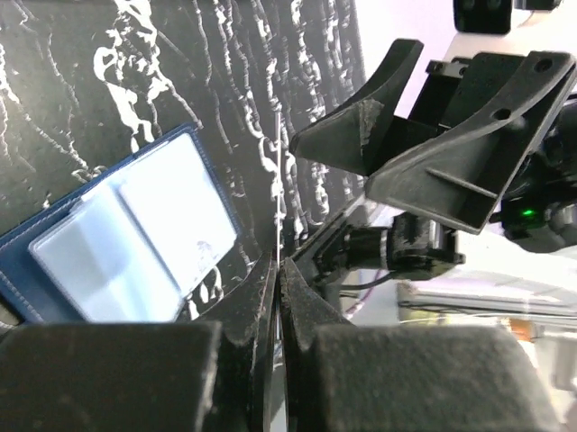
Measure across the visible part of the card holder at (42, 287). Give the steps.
Physical size ≈ 16.0 cm
Opposite edges: (22, 317), (223, 191)
Size in the image = √((223 - 22)² + (317 - 191)²) = 237 px
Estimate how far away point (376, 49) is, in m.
0.655
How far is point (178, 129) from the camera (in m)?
0.259
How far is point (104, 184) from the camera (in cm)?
20.1
